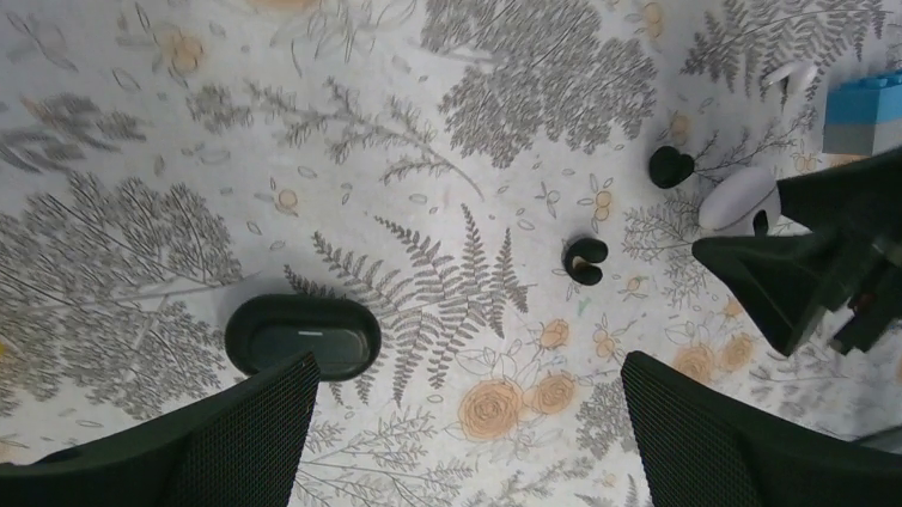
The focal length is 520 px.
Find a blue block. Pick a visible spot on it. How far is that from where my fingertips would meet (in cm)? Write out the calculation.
Where the fingertips would meet: pixel (472, 357), depth ≈ 14.9 cm
Blue block: pixel (881, 98), depth ≈ 29.4 cm
Forward = object depth - fingertip depth = 29.4 - 14.9 = 14.5 cm
Right of the fingertips ≈ 23.4 cm
Down from the fingertips ≈ -13.1 cm
Straight-line distance = √(forward² + right² + down²) = √(14.5² + 23.4² + (-13.1)²) = 30.5 cm
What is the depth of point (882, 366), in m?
0.44
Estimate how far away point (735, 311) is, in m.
0.35
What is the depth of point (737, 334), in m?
0.36
